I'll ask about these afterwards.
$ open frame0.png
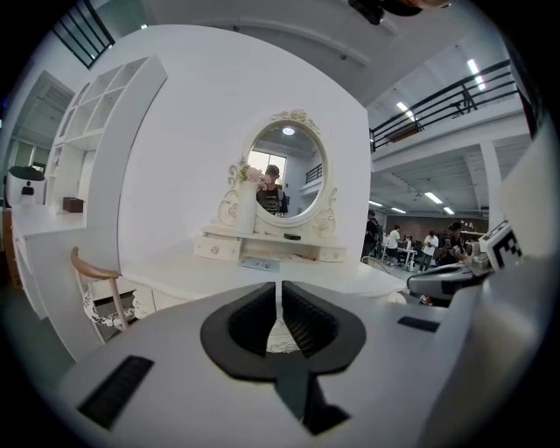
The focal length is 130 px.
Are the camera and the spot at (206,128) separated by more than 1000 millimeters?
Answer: Nope.
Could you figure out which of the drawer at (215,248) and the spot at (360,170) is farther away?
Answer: The spot at (360,170).
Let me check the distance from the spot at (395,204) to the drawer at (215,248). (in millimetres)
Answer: 6354 millimeters.
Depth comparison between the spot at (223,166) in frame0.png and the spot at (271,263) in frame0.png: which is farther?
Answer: The spot at (223,166) in frame0.png.
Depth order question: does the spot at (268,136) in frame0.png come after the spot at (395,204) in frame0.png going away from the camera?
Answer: Nope.
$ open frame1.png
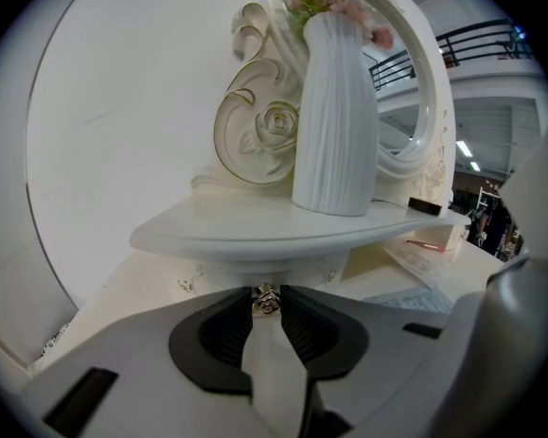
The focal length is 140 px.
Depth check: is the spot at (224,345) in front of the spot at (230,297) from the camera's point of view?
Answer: Yep.
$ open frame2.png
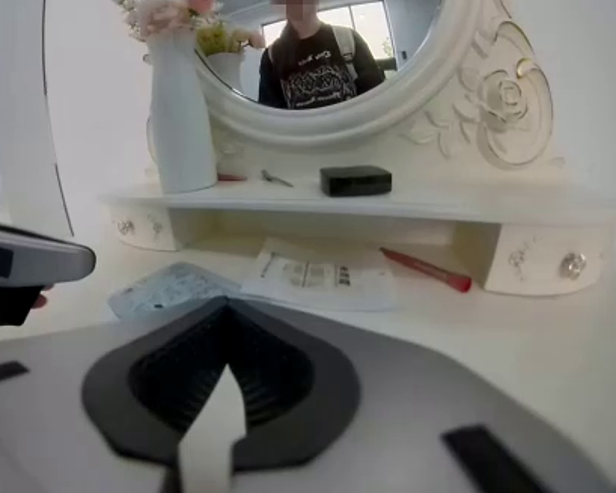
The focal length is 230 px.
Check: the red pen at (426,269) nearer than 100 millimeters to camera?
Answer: Nope.
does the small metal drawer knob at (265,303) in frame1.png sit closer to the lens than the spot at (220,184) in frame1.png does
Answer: Yep.
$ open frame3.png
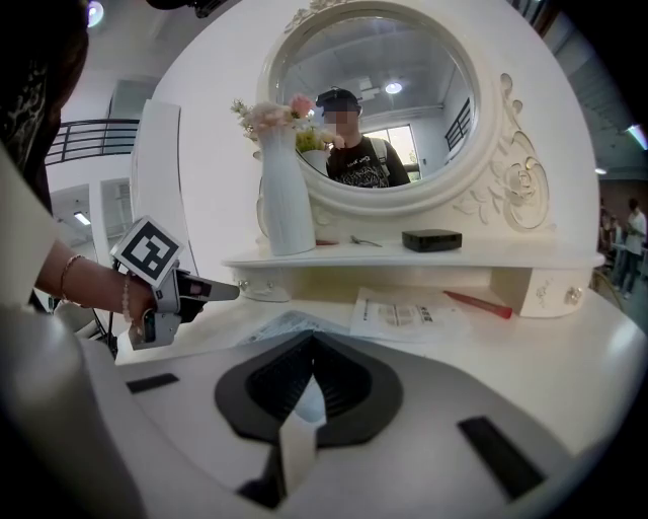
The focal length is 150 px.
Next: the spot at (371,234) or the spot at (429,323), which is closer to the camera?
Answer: The spot at (429,323).
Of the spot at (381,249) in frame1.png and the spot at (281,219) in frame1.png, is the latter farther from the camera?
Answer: Nope.
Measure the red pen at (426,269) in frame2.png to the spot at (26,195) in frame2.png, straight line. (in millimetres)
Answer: 1176 millimeters.
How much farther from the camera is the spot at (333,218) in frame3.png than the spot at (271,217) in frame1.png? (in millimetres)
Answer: 184 millimeters.
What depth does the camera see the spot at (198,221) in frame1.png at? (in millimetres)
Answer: 102 millimeters.
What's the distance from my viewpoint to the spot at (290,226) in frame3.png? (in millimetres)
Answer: 255 millimeters.
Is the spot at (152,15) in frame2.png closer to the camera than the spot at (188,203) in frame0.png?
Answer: Yep.
